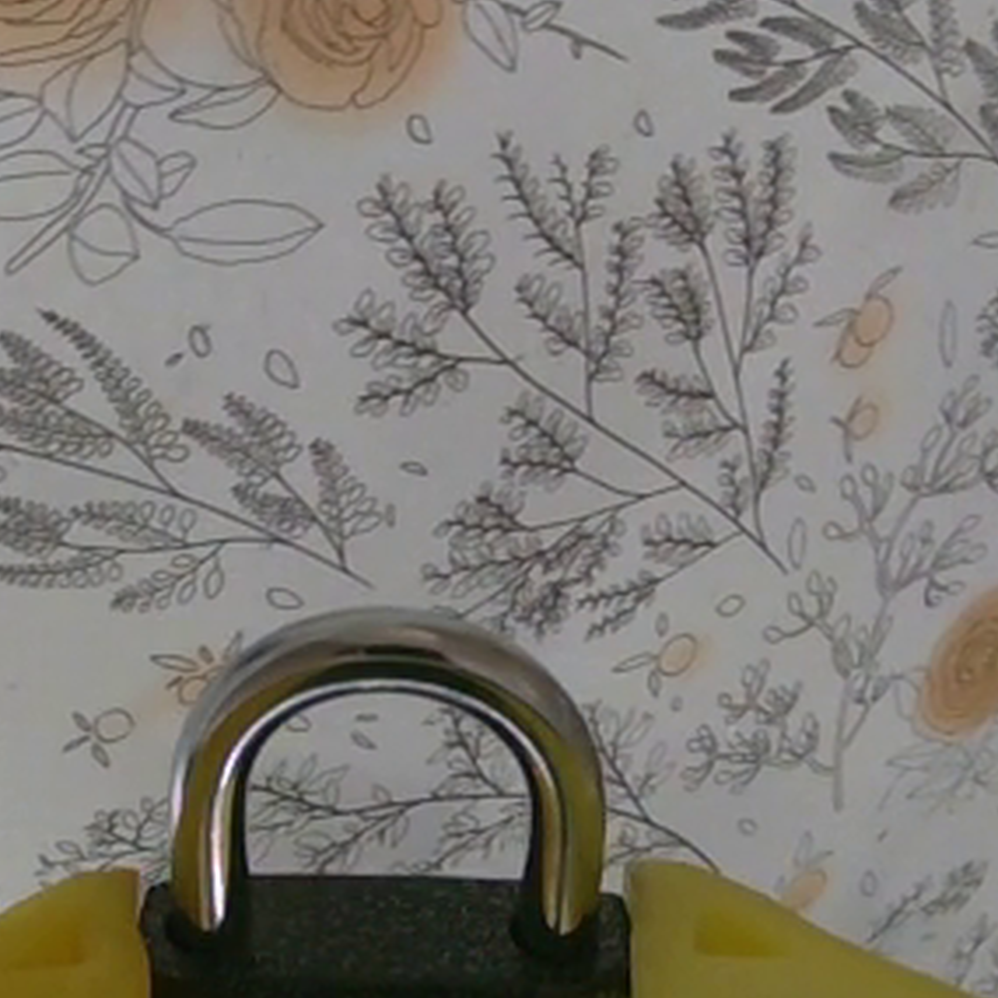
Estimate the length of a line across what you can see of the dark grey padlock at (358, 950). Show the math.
Actual span ≈ 2.9 cm
Opposite edges: (148, 950), (628, 950)
Span in the image = 628 - 148 = 480 px
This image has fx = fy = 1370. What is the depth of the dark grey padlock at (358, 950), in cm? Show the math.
Depth = focal length × actual span / span in the image = 1370 × 2.9 / 480 = 8.3 cm
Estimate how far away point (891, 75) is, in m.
0.218
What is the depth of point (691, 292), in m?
0.217
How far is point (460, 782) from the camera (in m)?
0.239
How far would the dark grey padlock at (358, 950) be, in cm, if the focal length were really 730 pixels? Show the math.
Depth = focal length × actual span / span in the image = 730 × 2.9 / 480 = 4.4 cm
